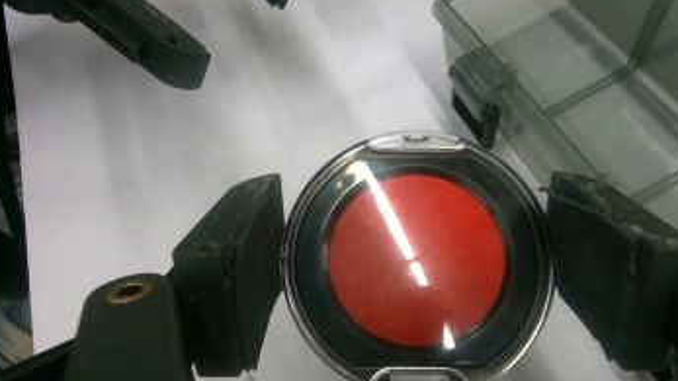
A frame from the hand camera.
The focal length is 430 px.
Could you tell me the width of the red disc (inches)? Tell me briefly.
Best guess: 1.5in.

From this vantage point, how far off is the red disc (inches)? Tell me briefly.
I'd estimate 3.5in.

